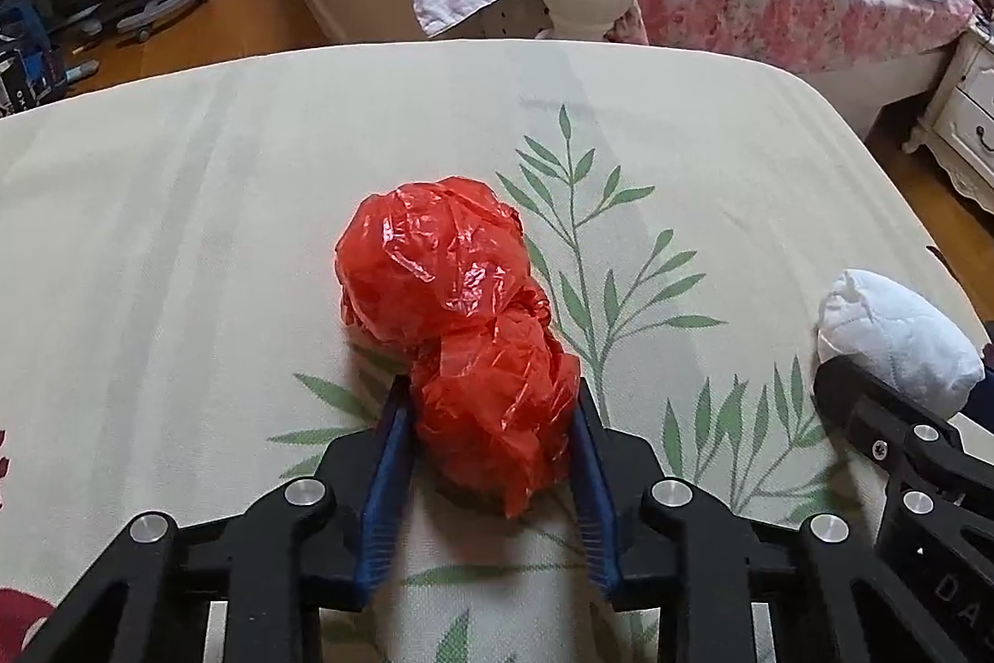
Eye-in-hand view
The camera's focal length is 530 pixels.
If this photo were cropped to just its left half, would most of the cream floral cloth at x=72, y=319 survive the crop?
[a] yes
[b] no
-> [a] yes
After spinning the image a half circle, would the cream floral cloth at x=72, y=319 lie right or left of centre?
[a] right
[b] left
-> [a] right
